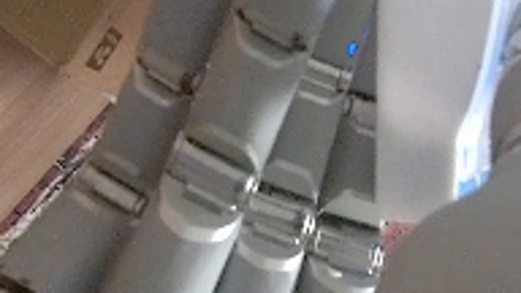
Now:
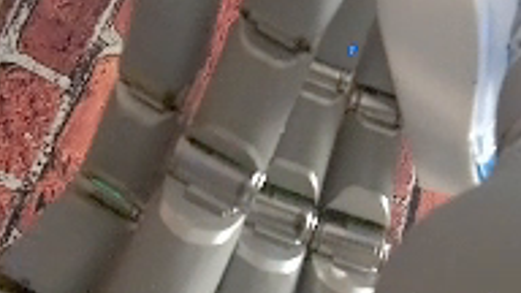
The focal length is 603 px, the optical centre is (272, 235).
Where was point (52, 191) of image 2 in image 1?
out of view
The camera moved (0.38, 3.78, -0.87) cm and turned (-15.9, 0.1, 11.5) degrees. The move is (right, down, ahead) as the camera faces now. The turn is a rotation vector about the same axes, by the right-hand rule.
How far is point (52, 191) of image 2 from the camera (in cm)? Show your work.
Match in image 1: out of view, so can't triangulate
Depth ≈ 51.5 cm
